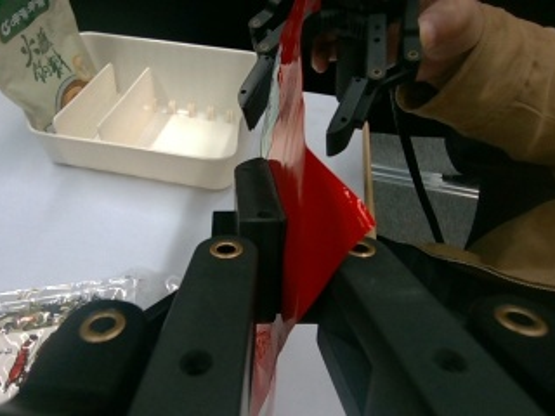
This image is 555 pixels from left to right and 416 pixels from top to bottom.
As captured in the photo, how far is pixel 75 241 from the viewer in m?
0.332

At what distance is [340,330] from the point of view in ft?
0.246

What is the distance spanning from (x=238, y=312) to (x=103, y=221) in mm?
333

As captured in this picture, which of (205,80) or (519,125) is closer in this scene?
(519,125)

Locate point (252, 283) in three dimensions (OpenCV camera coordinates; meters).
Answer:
(-0.005, 0.014, 0.069)

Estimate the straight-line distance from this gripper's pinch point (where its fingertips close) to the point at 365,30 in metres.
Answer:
0.180

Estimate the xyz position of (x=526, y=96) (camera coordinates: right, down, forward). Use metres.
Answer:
(0.206, -0.093, 0.330)

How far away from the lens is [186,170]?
0.368 metres

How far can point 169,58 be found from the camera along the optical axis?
42.5 cm

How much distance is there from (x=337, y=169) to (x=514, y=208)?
0.218m

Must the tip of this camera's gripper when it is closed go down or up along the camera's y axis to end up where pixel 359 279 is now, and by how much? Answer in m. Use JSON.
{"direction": "down", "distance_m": 0.018}

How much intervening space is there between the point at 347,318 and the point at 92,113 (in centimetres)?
42.7

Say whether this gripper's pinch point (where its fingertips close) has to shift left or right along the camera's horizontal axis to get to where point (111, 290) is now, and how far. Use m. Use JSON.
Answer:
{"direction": "left", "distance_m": 0.128}

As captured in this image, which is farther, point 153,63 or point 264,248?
point 153,63

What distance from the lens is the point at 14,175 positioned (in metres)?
0.379

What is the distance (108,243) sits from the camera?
1.098 feet

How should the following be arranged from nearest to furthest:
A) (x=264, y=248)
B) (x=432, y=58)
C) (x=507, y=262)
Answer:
(x=264, y=248)
(x=432, y=58)
(x=507, y=262)

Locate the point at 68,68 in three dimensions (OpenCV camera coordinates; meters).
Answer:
(-0.229, -0.153, 0.392)

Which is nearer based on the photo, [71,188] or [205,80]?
[71,188]

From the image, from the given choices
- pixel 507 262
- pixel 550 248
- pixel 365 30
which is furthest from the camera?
pixel 507 262

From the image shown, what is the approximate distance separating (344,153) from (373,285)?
404 millimetres

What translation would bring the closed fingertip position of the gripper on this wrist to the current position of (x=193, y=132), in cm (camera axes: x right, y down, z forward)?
(-9.9, -8.8, 34.9)

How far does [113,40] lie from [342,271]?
45.0 cm

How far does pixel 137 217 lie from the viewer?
0.360 meters

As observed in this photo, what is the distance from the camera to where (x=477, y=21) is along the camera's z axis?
28.6 centimetres

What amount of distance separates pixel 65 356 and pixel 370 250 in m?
0.060

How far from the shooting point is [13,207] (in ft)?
1.153
